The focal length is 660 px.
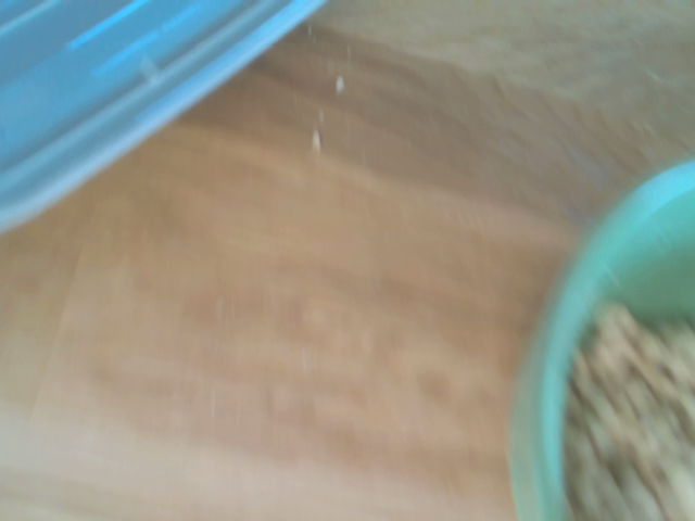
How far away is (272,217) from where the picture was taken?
0.217 m

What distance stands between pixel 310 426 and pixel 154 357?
0.051 meters

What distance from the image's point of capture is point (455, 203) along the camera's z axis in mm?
231

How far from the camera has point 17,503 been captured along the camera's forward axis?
0.182 meters

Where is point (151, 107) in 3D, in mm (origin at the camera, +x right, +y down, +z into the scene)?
(-49, -39, 166)

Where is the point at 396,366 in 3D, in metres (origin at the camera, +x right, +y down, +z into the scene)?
(0.016, 0.034, 0.212)

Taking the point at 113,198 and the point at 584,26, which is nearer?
the point at 113,198

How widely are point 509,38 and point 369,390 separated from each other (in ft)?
0.475

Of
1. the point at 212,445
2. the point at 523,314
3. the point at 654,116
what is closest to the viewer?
the point at 212,445

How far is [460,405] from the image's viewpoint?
0.697 ft

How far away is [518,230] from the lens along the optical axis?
23.2 centimetres

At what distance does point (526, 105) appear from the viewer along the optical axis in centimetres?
24.7

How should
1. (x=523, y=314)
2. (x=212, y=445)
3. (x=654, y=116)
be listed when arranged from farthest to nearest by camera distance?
1. (x=654, y=116)
2. (x=523, y=314)
3. (x=212, y=445)

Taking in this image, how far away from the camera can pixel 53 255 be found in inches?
7.90

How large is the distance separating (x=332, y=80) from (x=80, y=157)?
103 mm

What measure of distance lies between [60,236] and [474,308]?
13.4 centimetres

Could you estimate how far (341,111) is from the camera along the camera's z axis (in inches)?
9.13

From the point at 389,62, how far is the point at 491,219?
69mm

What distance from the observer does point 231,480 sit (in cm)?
19.4

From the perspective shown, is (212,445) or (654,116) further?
(654,116)

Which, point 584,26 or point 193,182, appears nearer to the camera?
point 193,182

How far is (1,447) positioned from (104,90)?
4.06 inches

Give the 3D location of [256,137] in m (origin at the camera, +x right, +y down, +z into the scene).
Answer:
(-0.031, -0.042, 0.223)
